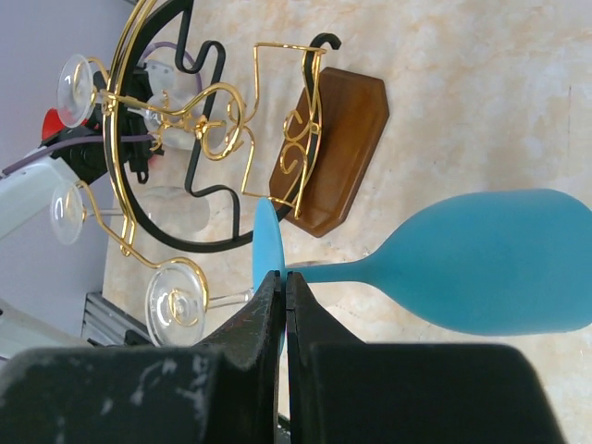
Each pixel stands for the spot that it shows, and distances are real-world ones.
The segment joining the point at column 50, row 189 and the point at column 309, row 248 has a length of 34 cm.
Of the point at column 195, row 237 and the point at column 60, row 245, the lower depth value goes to the point at column 195, row 237.
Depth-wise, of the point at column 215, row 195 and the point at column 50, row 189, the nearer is the point at column 50, row 189.
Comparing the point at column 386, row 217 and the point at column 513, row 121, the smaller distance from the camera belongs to the point at column 513, row 121.
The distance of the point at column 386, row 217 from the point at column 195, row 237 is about 36 cm.
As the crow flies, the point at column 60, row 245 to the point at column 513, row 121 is 91 cm.
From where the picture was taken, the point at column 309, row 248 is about 51 cm away.
